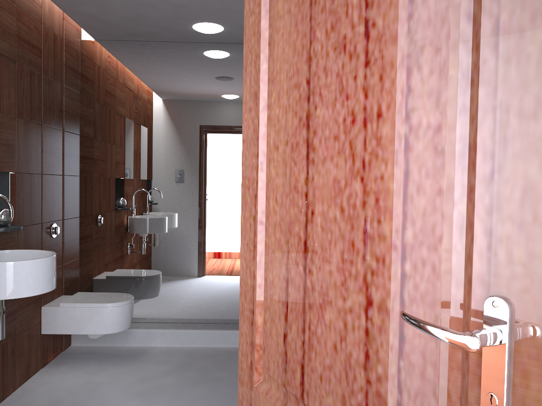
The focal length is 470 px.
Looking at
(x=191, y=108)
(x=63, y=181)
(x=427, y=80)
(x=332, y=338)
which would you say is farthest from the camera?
(x=191, y=108)

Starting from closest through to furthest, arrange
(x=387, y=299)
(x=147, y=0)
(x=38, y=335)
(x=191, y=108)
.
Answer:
(x=387, y=299), (x=147, y=0), (x=38, y=335), (x=191, y=108)

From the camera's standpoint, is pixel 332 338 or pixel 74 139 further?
pixel 74 139

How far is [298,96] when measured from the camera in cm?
78

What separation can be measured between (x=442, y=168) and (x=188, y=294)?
338 cm

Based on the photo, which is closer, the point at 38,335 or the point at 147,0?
the point at 147,0

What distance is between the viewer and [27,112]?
2823mm

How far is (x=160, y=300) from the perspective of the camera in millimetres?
3682

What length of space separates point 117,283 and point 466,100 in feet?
11.7

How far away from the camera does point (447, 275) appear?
500 millimetres

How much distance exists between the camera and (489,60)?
0.45 metres

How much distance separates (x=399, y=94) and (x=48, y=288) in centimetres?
212

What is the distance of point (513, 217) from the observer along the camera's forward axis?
42cm

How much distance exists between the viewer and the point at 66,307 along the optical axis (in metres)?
3.04

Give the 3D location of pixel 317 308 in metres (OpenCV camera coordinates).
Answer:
(0.07, 0.16, 0.73)

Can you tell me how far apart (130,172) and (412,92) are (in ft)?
11.0

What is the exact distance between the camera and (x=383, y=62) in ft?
1.93

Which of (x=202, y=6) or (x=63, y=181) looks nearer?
(x=202, y=6)

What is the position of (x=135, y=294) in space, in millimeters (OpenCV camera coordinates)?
(-1063, 719, 3675)

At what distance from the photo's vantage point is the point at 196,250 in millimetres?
3675

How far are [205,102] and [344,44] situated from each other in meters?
3.08

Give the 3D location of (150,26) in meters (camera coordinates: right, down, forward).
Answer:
(-0.84, -1.24, 3.28)

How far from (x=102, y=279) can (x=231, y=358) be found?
1.20 m
